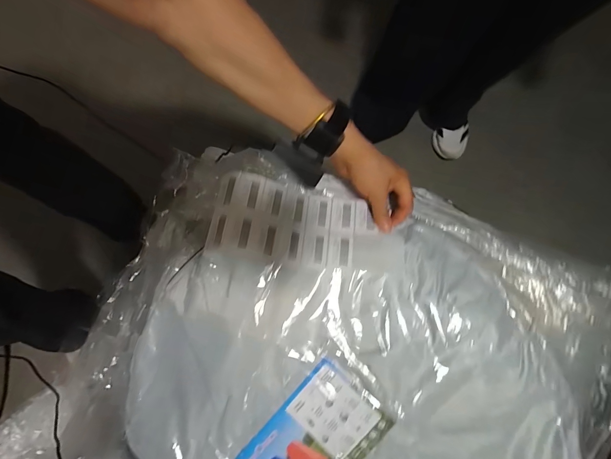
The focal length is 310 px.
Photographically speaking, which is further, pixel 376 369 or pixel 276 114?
pixel 376 369

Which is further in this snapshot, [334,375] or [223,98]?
[223,98]

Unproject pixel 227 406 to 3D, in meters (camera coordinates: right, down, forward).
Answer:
(-0.098, 0.224, 0.395)

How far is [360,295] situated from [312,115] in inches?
8.52

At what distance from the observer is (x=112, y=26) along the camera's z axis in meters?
1.059

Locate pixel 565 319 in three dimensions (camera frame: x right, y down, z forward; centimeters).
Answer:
(31.9, 11.1, 38.4)

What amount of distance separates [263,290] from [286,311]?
0.039 metres

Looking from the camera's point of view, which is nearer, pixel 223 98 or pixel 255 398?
pixel 255 398

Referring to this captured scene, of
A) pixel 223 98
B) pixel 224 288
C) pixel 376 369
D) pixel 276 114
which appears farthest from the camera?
pixel 223 98

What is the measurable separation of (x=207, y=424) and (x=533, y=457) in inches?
15.03

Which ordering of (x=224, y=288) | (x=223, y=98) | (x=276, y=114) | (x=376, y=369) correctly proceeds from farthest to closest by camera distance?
(x=223, y=98) > (x=224, y=288) > (x=376, y=369) > (x=276, y=114)

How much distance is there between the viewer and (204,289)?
1.376 ft

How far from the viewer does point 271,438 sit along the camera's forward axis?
390 mm

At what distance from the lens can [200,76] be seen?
1117mm

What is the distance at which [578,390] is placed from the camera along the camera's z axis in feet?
1.217

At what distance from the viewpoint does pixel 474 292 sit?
1.217ft

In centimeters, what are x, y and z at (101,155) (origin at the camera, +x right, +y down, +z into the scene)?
(-46.0, -16.7, 70.5)

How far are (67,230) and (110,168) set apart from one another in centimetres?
57.1

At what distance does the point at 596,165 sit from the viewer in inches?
48.90

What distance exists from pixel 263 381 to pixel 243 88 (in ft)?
1.118

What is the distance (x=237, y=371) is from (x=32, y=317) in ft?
1.600

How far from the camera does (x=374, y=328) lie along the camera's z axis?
1.243 ft

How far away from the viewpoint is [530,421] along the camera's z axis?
34.9 cm
